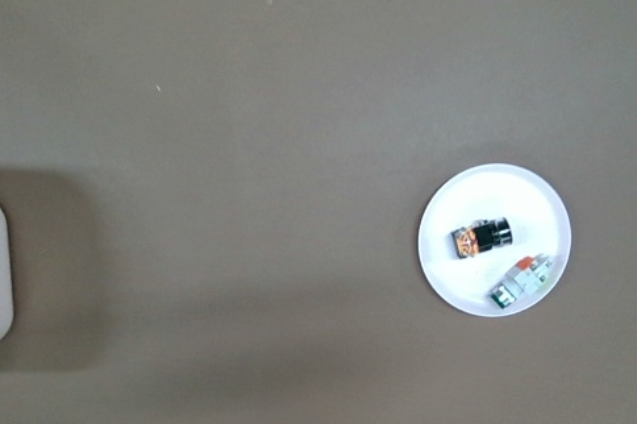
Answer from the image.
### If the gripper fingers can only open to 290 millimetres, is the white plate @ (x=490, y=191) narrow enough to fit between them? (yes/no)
Yes.

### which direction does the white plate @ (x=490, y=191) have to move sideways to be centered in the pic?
left

